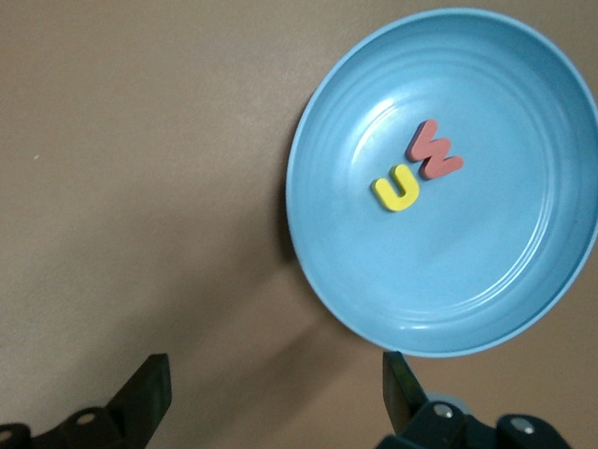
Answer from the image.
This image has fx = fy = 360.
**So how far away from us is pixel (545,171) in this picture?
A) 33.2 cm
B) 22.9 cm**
B) 22.9 cm

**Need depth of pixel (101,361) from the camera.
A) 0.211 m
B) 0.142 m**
A) 0.211 m

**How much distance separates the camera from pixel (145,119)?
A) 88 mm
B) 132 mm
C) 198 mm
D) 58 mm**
C) 198 mm

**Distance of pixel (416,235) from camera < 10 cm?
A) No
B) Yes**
A) No

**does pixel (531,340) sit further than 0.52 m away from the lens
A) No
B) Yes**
A) No

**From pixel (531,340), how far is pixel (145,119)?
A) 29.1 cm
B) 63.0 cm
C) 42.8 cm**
A) 29.1 cm

